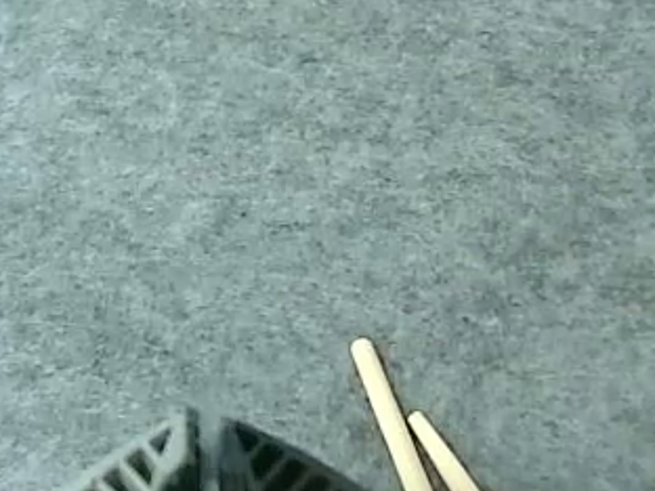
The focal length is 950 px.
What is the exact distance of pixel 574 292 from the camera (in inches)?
9.47

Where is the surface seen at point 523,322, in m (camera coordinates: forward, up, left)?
(0.236, -0.019, -0.048)

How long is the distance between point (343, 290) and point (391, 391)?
3.1cm

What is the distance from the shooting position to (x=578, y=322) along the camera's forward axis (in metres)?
0.236

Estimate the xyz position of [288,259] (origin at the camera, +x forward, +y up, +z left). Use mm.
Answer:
(248, -4, 10)

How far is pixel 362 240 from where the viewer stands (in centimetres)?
25.0

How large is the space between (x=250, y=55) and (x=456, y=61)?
0.061m

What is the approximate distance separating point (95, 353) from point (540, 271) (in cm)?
11.4

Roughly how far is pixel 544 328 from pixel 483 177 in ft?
0.157

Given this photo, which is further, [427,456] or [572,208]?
[572,208]

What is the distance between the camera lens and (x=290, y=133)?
27.2cm

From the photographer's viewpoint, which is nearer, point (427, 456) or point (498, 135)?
point (427, 456)

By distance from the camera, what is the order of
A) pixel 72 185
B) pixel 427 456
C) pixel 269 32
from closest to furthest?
pixel 427 456
pixel 72 185
pixel 269 32

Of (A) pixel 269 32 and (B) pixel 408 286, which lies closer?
(B) pixel 408 286

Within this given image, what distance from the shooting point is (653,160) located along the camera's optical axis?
263mm

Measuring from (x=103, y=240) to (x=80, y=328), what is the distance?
2.7cm

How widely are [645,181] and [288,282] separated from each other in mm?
99

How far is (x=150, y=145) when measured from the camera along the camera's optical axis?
10.64 inches

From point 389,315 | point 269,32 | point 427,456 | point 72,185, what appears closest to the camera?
point 427,456

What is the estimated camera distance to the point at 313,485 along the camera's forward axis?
4.55 inches

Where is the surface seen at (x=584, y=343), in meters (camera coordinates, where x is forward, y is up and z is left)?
(0.233, -0.024, -0.062)

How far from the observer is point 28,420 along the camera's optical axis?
225 mm

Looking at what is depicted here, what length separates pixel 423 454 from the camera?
0.217m
